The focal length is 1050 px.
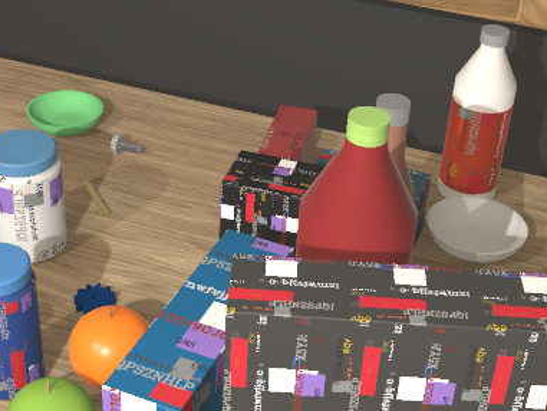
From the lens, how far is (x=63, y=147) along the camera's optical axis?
4.154 feet

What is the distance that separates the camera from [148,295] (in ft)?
3.43

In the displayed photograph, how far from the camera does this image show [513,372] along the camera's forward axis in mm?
626

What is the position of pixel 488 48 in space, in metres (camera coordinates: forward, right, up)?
(1.120, 0.229, 0.167)

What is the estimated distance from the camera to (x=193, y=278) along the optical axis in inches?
31.96

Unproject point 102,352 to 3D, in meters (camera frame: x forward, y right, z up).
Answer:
(0.892, -0.145, -0.125)

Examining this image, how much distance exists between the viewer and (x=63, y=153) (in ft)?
4.12

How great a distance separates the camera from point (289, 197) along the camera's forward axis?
3.047 ft

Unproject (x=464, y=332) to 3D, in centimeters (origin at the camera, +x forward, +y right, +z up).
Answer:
(60.9, 11.1, -7.4)

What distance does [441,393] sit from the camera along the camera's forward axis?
2.091 feet

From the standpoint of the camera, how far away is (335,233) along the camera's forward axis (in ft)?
2.45

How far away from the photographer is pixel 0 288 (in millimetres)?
846

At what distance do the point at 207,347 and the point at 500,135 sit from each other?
0.54m
